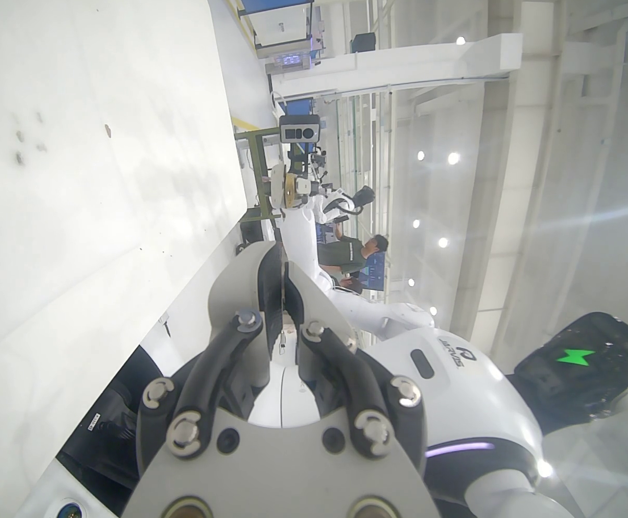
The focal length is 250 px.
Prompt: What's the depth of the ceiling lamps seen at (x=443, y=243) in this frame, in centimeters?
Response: 485.3 centimeters

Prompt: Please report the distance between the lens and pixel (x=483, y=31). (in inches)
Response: 135.9 inches

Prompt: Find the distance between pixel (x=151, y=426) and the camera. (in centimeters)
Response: 6.0 centimeters

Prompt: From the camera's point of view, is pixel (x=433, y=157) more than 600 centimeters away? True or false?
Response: false

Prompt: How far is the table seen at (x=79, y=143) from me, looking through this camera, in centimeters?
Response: 21.9 centimeters

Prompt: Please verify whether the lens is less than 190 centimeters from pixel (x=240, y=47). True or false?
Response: false

